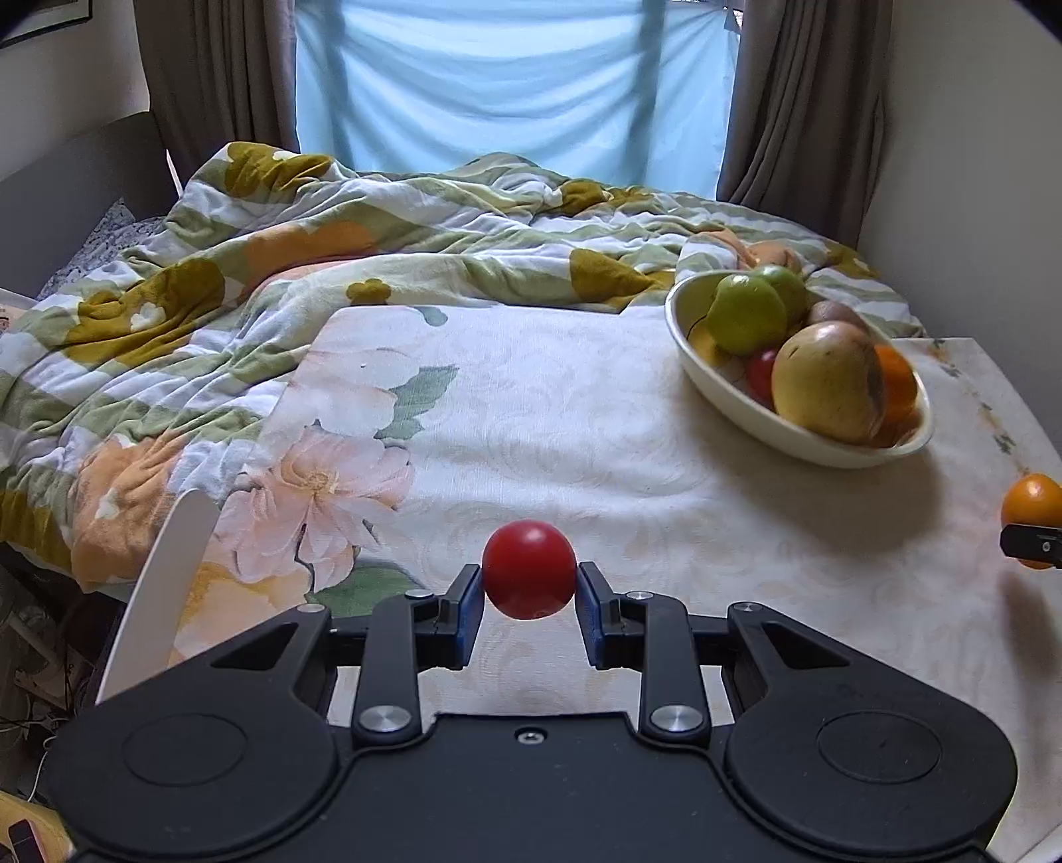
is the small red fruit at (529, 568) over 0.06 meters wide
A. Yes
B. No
B
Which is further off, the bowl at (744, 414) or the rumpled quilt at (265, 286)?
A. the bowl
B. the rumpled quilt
B
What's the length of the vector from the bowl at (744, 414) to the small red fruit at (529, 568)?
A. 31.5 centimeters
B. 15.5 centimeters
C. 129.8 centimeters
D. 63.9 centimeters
B
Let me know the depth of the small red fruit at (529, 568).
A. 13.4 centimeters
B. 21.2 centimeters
A
